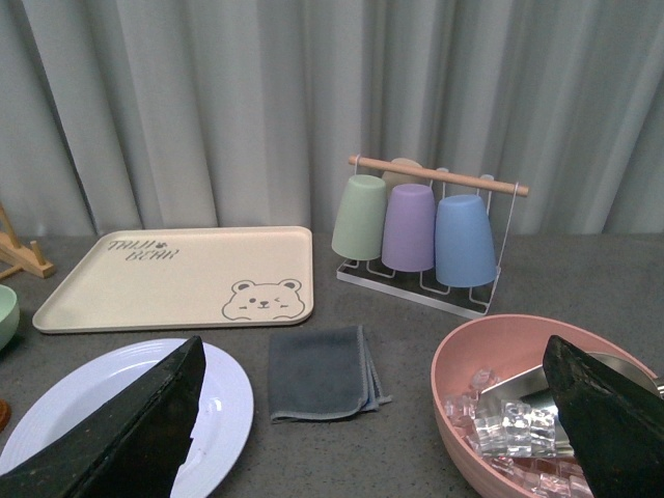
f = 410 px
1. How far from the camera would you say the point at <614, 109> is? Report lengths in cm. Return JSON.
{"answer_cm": 70.6}
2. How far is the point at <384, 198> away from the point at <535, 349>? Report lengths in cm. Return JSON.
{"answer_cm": 26.8}
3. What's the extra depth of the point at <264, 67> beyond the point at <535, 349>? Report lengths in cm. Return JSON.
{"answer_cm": 20.7}
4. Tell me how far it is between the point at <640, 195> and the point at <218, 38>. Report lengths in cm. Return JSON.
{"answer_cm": 80.7}
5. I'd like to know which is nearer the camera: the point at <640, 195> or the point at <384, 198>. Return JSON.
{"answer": "point at <384, 198>"}
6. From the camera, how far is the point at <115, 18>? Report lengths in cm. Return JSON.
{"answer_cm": 60.8}
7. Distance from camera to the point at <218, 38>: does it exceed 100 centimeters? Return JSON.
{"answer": false}
